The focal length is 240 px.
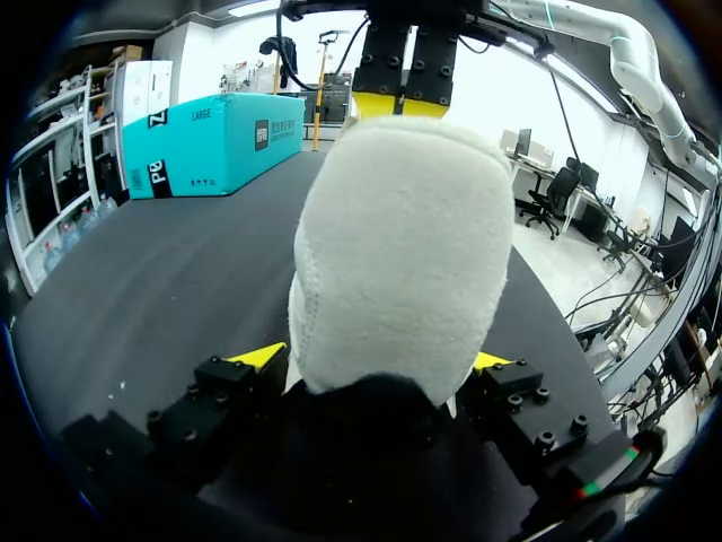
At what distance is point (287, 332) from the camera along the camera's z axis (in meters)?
0.136

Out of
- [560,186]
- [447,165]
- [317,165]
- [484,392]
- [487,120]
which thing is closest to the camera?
[447,165]

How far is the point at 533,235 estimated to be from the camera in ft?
7.772

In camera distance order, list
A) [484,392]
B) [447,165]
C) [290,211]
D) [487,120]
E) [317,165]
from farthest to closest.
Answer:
[487,120] > [317,165] > [290,211] > [484,392] > [447,165]

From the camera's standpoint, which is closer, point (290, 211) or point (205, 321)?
point (205, 321)

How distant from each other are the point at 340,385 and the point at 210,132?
354mm

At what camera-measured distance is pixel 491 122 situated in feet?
8.330

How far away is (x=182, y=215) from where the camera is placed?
0.802 ft

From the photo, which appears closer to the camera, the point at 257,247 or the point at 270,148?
the point at 257,247

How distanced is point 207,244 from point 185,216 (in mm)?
102

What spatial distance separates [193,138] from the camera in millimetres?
240

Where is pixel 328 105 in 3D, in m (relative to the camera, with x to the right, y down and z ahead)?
(-0.450, -1.747, 2.193)

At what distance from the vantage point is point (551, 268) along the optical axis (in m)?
1.797

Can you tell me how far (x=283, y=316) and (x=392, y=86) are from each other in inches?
5.69

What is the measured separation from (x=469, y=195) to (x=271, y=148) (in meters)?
0.479

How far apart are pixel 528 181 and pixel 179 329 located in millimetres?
3900

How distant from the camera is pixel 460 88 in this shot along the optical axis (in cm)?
229.8

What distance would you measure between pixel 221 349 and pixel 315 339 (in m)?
0.100

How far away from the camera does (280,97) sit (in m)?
0.380

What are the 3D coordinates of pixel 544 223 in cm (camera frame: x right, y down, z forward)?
(256.4, -58.8, 276.3)

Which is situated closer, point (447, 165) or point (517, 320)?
point (447, 165)

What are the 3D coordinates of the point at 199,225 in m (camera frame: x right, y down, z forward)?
(-0.202, -0.045, 0.227)

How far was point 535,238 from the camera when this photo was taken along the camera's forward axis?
7.539 feet
